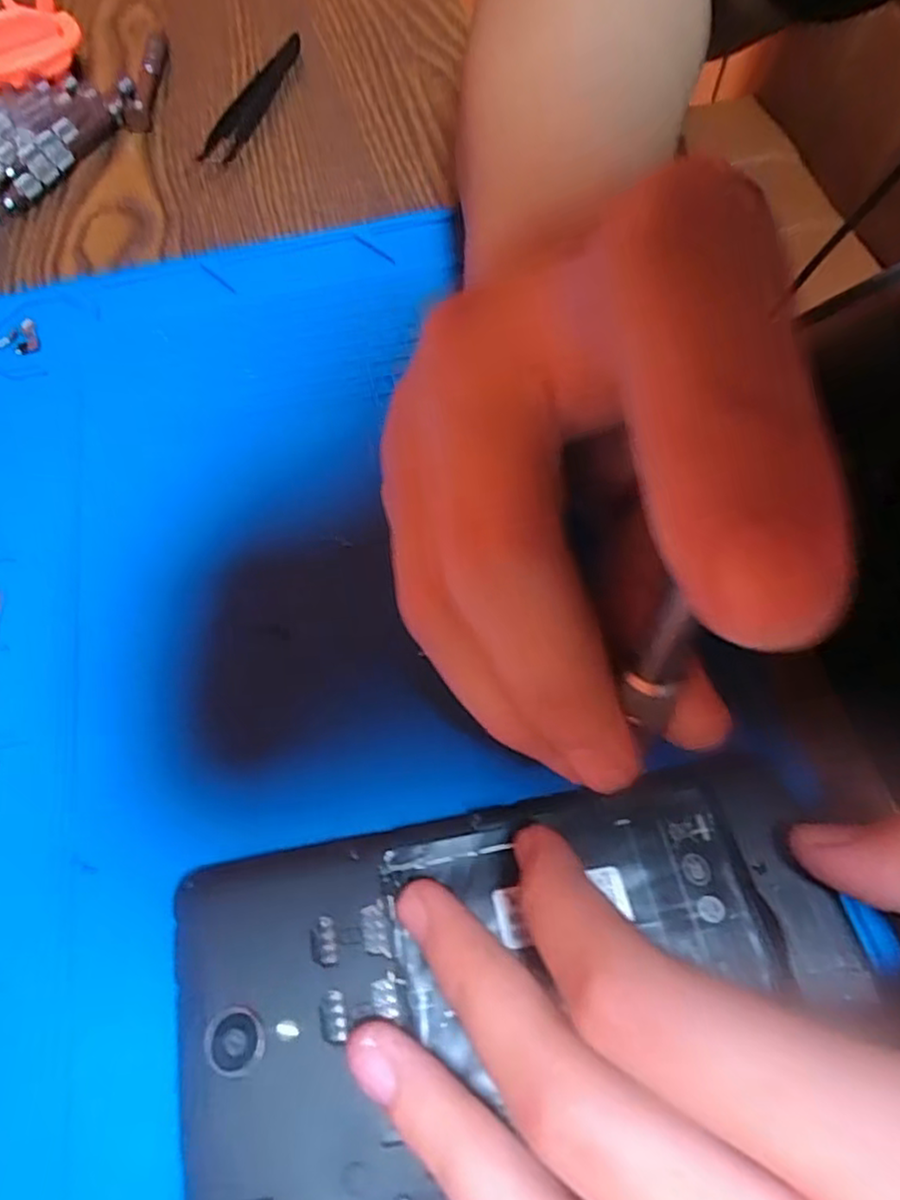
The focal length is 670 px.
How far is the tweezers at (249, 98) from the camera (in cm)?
33.1
